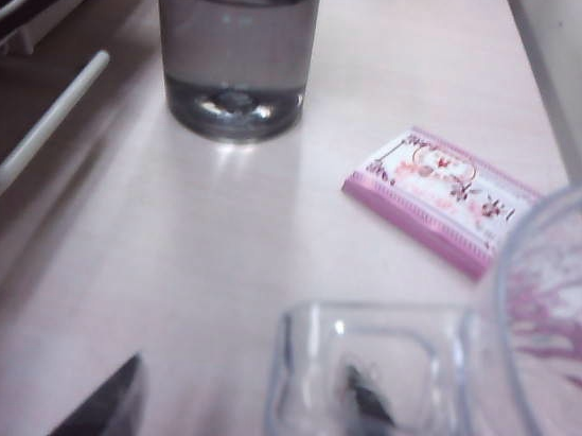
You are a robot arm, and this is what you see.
end effector tip to the pink packet distance: 14.2 centimeters
